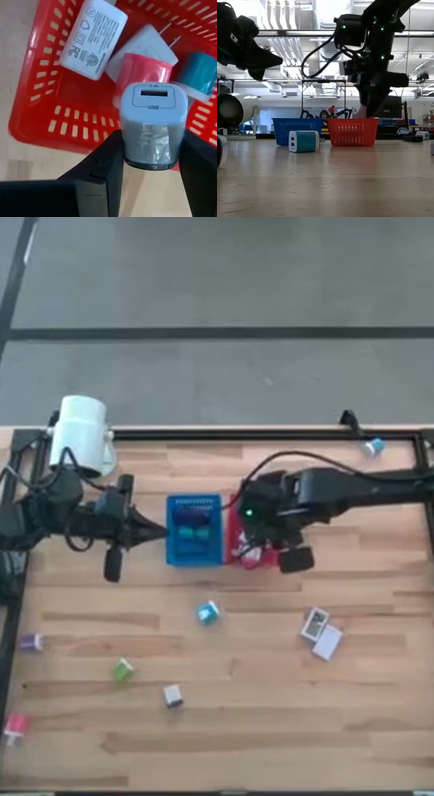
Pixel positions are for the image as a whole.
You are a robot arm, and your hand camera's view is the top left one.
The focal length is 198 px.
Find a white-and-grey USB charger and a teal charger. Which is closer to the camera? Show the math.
White-and-grey USB charger: at (153, 123), depth ~ 8.2 cm
Teal charger: at (201, 71), depth ~ 15.4 cm
Comparison: 8.2 < 15.4
Answer: white-and-grey USB charger
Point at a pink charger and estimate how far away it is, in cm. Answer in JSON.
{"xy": [145, 76], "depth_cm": 12.0}
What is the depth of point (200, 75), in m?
0.154
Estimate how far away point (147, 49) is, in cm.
14.1
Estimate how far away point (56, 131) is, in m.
0.120
